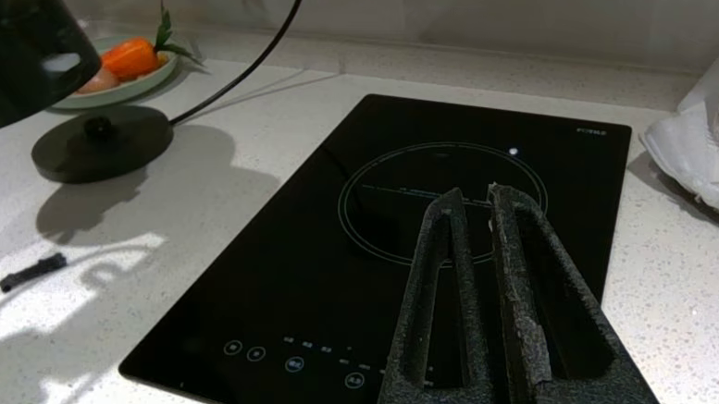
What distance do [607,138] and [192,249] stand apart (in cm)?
41.0

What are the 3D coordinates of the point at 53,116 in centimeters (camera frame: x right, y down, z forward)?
(-36.0, -10.0, 76.2)

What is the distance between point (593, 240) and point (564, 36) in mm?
278

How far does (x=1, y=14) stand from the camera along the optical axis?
15.97 inches

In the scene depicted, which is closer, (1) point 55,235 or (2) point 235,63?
(1) point 55,235

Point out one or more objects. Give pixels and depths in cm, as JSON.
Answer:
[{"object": "round base disc", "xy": [101, 144], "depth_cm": 66.2}, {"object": "carrot", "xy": [123, 63], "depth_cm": 78.5}]

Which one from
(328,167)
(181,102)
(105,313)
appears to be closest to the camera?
(105,313)

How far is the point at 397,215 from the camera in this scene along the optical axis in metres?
0.52

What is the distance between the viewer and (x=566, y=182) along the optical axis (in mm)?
531

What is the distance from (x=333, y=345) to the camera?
1.364 ft

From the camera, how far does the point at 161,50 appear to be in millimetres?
830

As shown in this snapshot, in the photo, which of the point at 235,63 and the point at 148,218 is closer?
the point at 148,218

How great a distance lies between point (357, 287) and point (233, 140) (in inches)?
11.28

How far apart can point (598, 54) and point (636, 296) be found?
320 millimetres

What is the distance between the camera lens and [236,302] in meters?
0.46

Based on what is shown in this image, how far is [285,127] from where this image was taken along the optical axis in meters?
0.68

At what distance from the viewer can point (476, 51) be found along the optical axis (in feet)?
2.29

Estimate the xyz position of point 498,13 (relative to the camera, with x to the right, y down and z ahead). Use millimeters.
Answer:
(156, -211, 660)
